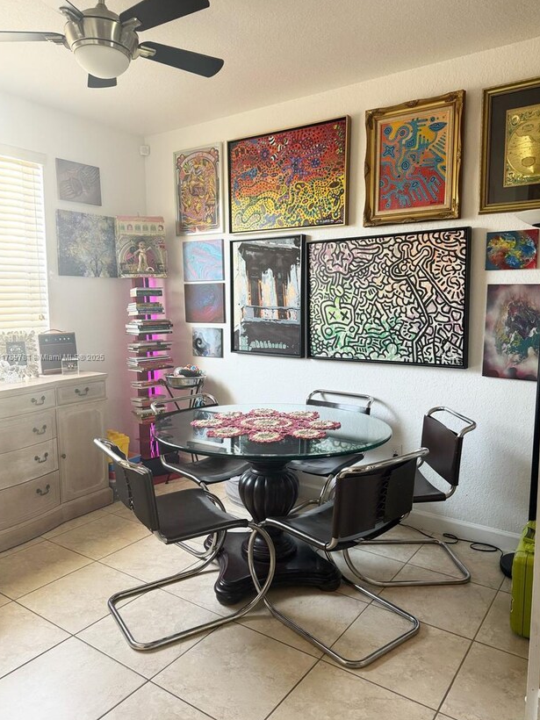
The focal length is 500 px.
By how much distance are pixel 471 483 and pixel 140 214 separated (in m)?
3.26

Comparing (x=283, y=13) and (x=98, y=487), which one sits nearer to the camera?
(x=283, y=13)

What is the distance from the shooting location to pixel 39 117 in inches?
136

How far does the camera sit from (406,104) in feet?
9.59

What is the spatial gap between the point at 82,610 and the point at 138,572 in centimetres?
36

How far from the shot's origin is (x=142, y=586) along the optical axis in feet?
7.94

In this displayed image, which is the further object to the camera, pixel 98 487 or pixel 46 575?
pixel 98 487

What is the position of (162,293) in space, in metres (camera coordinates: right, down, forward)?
(-0.88, -0.54, 4.14)

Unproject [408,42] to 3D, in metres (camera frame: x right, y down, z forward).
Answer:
(0.72, -1.64, 2.60)

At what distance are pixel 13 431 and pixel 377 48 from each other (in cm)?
290

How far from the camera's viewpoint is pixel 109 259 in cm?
395

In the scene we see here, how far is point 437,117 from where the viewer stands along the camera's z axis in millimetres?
2839

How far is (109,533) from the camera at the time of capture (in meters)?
3.06

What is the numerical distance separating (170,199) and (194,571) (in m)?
2.89

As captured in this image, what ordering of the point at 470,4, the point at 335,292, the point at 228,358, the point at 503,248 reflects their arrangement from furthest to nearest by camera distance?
the point at 228,358 > the point at 335,292 > the point at 503,248 > the point at 470,4

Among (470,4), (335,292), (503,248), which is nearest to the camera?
(470,4)

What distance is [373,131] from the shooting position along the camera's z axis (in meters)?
3.05

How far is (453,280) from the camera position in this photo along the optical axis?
2868 millimetres

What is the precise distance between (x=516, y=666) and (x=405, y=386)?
158cm

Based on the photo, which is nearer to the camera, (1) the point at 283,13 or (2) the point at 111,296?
(1) the point at 283,13

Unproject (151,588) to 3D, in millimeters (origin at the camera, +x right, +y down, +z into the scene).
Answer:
(-562, 1085, 2398)

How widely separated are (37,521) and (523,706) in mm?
2588

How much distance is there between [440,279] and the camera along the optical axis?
291 centimetres
